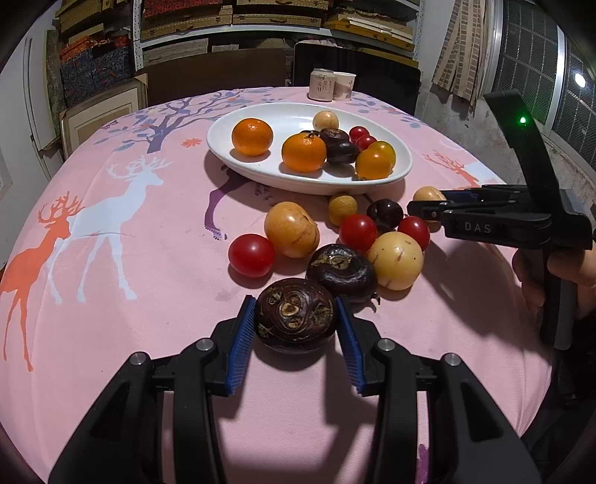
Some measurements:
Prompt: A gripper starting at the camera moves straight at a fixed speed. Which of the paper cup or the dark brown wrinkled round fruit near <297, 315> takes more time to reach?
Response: The paper cup.

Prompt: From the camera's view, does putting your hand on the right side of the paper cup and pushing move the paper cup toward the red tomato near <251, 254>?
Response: Yes.

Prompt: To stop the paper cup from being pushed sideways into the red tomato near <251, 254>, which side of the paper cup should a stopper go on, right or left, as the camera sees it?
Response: Left.

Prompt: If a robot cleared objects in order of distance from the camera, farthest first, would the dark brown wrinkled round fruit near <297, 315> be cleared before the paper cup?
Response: No.

